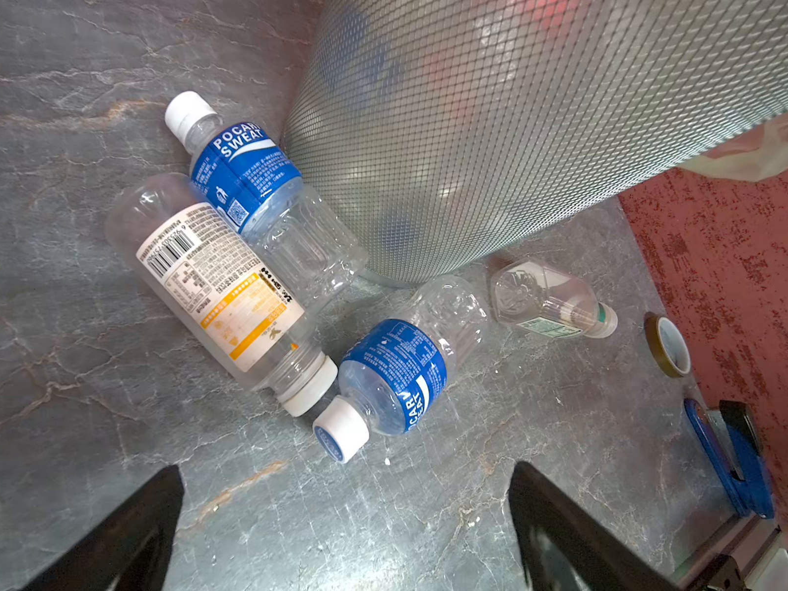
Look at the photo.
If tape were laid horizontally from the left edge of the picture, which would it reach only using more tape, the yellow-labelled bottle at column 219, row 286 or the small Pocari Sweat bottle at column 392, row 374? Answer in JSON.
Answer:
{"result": "the small Pocari Sweat bottle"}
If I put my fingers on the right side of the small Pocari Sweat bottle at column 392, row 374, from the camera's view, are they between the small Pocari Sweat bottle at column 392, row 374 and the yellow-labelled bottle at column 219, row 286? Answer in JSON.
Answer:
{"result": "no"}
